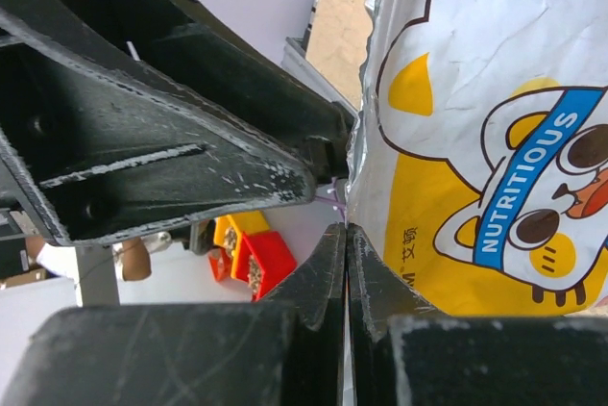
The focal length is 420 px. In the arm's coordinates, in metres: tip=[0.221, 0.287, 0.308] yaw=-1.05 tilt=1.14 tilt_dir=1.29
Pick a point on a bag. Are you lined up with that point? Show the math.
Bag: at (550, 156)
Where the gripper would land if it went straight down: (477, 230)
Offset right in the image: about 0.026 m
Offset up in the image: about 0.033 m
Image right, in the arm's axes = (cos(yaw), sin(yaw)) = (cos(-1.05), sin(-1.05)) = (0.498, -0.867)
Image up, in the arm's axes = (-sin(yaw), cos(yaw)) = (0.867, 0.498)
Move = offset right * image right + offset up * image up = 0.026 * (0.498, -0.867) + 0.033 * (0.867, 0.498) = (0.042, -0.006) m
Target = tip + move = (0.221, 0.287) + (0.042, -0.006) = (0.263, 0.281) m
Distance to move = sqrt(0.042^2 + (-0.006)^2) = 0.042 m
Lined up (within 0.02 m)? 0.042 >= 0.02, so no
